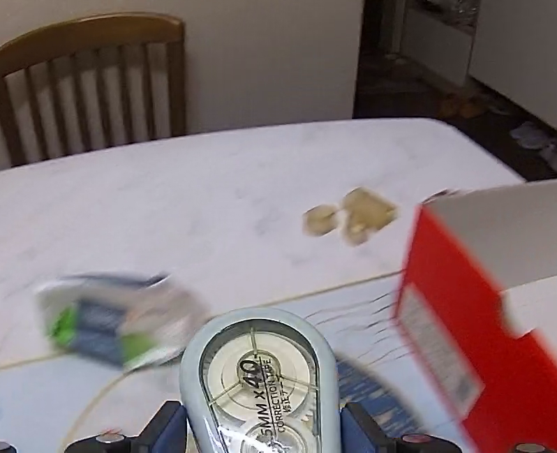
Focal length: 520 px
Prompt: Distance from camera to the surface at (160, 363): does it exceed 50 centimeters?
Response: no

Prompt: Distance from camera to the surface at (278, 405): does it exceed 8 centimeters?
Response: yes

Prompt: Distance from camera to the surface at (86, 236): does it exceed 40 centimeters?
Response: yes

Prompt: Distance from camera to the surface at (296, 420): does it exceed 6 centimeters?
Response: yes

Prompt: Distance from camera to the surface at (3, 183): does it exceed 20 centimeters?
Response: yes

